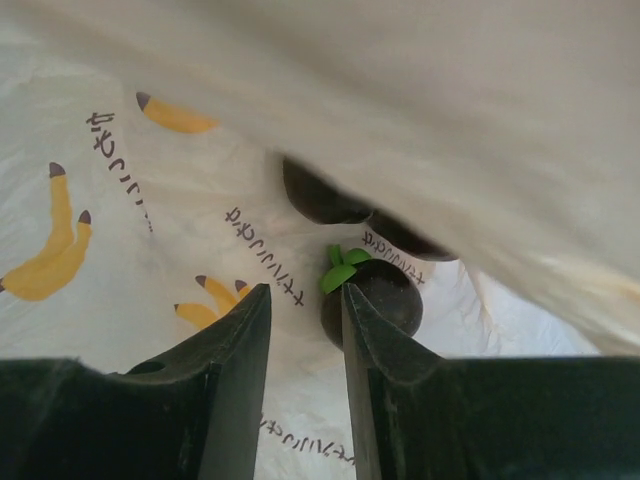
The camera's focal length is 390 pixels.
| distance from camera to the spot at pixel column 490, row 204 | 0.27 meters |
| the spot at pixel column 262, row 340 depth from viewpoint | 0.11 meters |
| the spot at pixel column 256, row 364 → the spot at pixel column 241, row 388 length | 0.02 meters |
